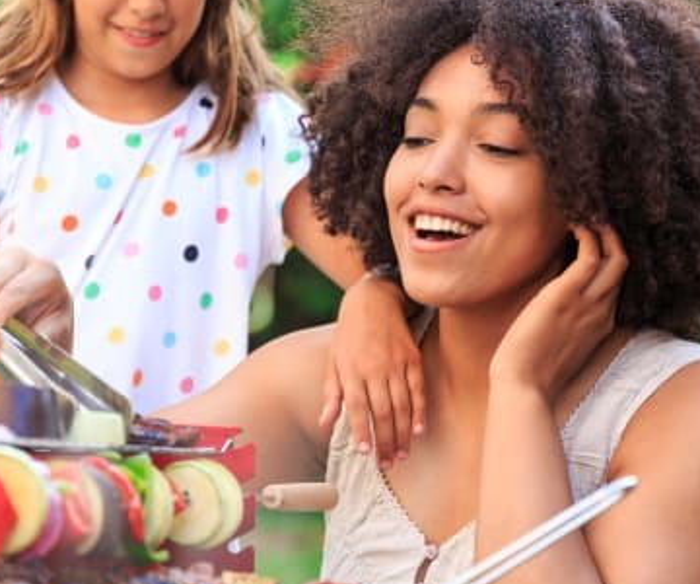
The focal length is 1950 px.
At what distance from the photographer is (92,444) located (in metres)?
1.67

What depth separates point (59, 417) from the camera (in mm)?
1657

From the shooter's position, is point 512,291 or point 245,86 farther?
point 245,86

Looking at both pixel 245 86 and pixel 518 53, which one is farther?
pixel 245 86

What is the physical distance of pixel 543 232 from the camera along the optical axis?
2.30m

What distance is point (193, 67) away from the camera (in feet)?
11.0

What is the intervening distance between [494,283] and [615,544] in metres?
0.40

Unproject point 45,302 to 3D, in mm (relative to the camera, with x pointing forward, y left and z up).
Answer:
(2094, 328, -12)

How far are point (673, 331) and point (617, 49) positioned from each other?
1.27 feet

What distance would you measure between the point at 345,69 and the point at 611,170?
0.51 meters

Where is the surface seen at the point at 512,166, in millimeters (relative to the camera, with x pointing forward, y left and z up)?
(2258, -188, 145)

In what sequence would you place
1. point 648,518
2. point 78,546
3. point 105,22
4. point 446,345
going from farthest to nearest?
point 105,22 > point 446,345 > point 648,518 > point 78,546

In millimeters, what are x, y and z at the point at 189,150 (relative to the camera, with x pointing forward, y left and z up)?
(3268, 270, 237)

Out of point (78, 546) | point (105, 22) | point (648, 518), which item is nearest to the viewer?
point (78, 546)

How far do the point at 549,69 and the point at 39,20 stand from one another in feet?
4.45

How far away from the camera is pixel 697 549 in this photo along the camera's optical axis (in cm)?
204

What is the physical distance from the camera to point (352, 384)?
246cm

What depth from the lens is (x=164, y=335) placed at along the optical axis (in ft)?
10.8

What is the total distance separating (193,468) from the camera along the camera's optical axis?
6.13ft

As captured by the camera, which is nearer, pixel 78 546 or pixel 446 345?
pixel 78 546

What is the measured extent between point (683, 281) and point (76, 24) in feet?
4.41

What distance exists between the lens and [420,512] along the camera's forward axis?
2419mm

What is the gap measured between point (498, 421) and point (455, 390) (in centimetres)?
36
